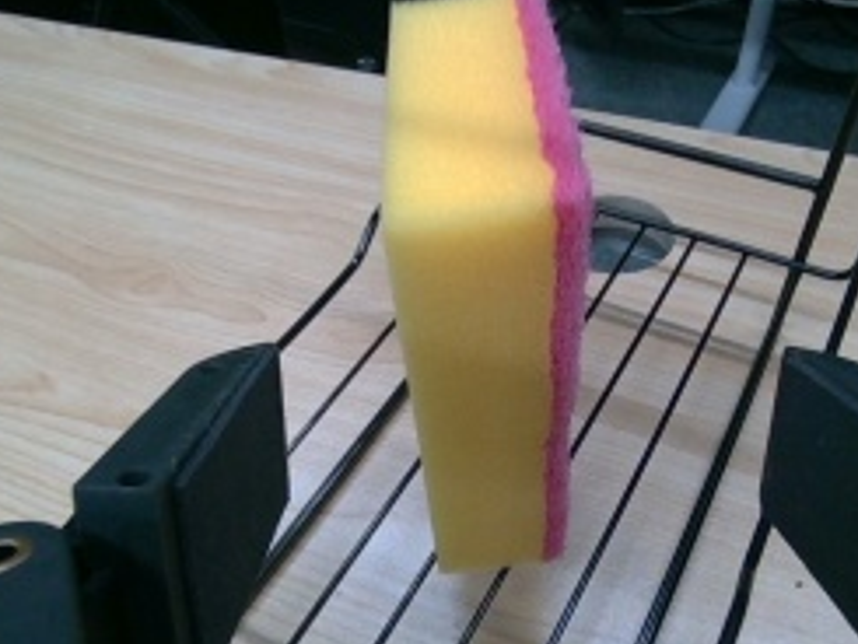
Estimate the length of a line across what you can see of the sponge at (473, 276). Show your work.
Actual size ~ 2.9 cm
Endpoints: (390, 276), (586, 276)
Size in pixels = 586 - 390 = 196 px
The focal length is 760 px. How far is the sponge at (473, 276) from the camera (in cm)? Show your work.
Depth = focal length * actual size / size in pixels = 760 * 2.9 / 196 = 11.2 cm
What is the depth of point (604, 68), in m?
1.614
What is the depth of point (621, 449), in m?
0.247
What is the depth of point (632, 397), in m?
0.259
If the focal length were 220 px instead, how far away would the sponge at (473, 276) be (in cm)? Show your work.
Depth = focal length * actual size / size in pixels = 220 * 2.9 / 196 = 3.3 cm
